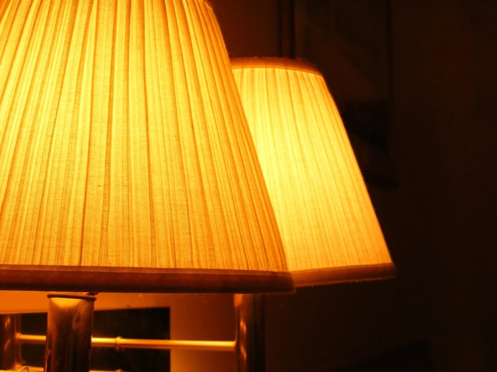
direct distance the horizontal metal rod at (x=140, y=343)–the table lamp at (x=309, y=176) (cm) ... 21
the horizontal metal rod at (x=140, y=343) max extent (cm) ... 19
